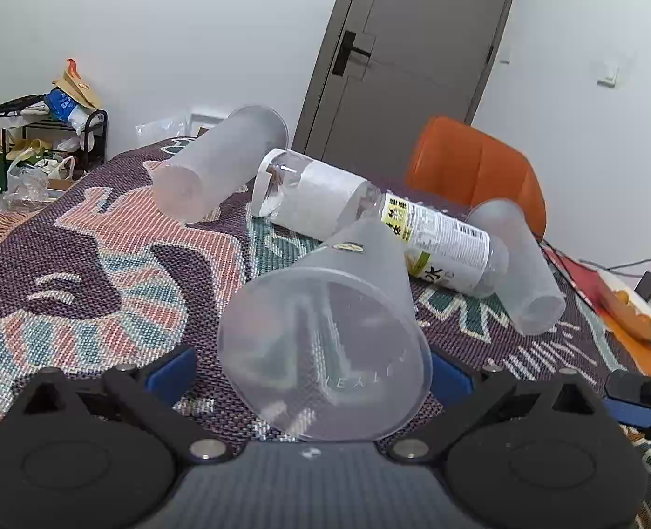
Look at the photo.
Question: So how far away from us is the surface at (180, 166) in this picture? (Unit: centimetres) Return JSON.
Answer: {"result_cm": 24.3}

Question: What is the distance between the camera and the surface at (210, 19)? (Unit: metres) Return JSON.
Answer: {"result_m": 1.224}

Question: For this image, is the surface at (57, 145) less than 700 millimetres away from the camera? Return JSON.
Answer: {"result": false}

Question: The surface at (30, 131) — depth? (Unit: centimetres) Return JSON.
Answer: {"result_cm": 118.5}

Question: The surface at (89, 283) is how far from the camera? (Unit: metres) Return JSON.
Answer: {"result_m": 0.177}

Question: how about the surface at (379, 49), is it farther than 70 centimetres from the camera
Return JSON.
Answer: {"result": true}

